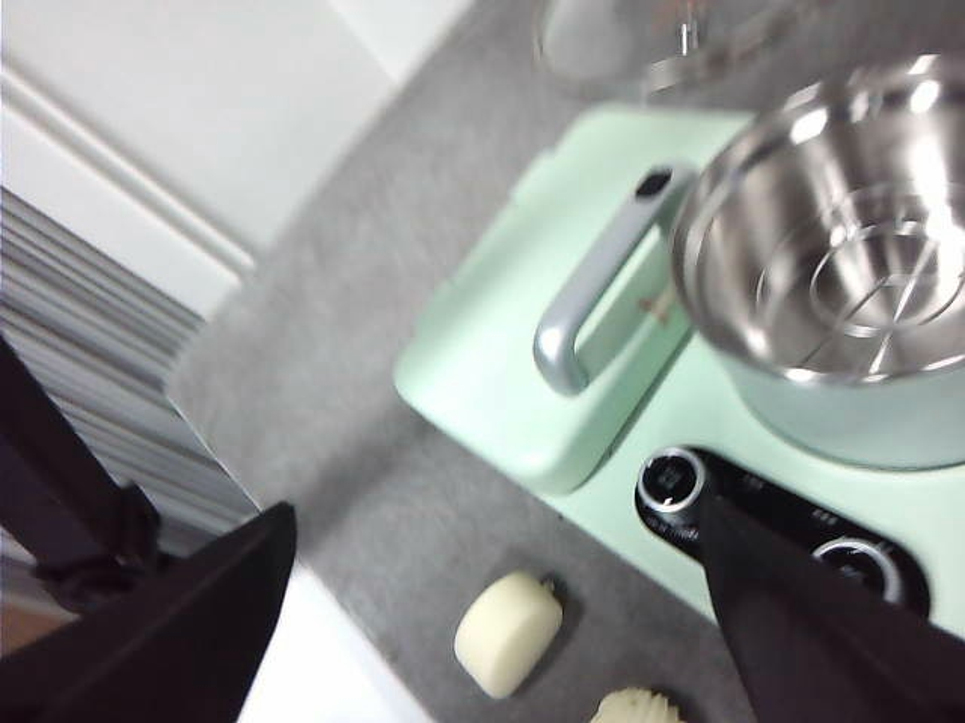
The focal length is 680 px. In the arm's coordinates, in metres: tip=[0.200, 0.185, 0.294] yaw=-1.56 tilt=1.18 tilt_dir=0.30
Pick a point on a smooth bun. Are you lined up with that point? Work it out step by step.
Smooth bun: at (508, 634)
Going straight down, the gripper lands: below the picture
Error right in the picture ~ -0.142 m
Error up in the picture ~ 0.071 m
Picture right, in the arm's axes = (cos(yaw), sin(yaw)) = (cos(-1.56), sin(-1.56)) = (0.011, -1.000)
Picture up, in the arm's axes = (-sin(yaw), cos(yaw)) = (1.000, 0.011)
Move = error right * picture right + error up * picture up = -0.142 * (0.011, -1.000) + 0.071 * (1.000, 0.011) = (0.069, 0.143) m
Goal = tip + move = (0.200, 0.185) + (0.069, 0.143) = (0.269, 0.328) m
Length of the move = sqrt(0.069**2 + 0.143**2) = 0.159 m
Lined up (within 0.02 m)? 0.159 >= 0.02, so no
